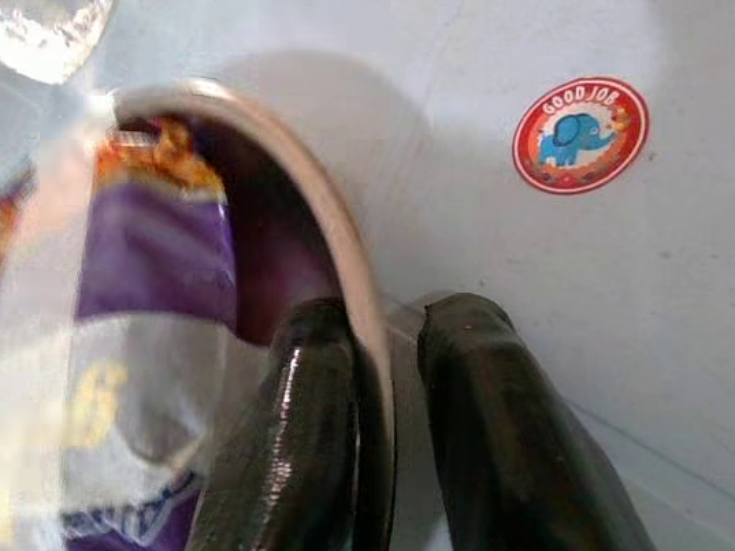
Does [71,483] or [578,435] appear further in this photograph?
[71,483]

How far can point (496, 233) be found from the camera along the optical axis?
106 mm

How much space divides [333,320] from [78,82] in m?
0.218

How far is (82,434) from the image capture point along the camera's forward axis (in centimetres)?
9.5

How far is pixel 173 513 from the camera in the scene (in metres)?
0.090

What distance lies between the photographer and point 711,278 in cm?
8.7

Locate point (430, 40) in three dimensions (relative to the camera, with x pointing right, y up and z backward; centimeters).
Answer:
(1.5, 5.5, -13.0)

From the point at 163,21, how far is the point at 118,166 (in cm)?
11.4

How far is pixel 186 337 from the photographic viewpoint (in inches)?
4.06

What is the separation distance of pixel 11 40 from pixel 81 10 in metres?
0.034

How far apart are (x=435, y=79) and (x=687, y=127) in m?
0.053

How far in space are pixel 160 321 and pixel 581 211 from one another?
0.079 metres

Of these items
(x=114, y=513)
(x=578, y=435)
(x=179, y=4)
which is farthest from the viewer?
(x=179, y=4)

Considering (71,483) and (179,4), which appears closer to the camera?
(71,483)

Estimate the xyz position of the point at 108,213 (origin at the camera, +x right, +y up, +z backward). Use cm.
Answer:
(-5.5, 1.3, -11.6)

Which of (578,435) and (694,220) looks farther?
(694,220)

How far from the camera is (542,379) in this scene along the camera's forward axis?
2.74 inches

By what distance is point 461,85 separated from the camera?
4.78 inches

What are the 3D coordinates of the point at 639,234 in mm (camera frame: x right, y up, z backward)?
(45, 7, -94)

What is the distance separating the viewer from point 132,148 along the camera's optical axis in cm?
12.7

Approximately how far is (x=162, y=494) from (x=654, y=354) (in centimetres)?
8.2

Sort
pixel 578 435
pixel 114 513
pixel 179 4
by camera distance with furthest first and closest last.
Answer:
pixel 179 4 > pixel 114 513 > pixel 578 435

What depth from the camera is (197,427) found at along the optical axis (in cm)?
9.6
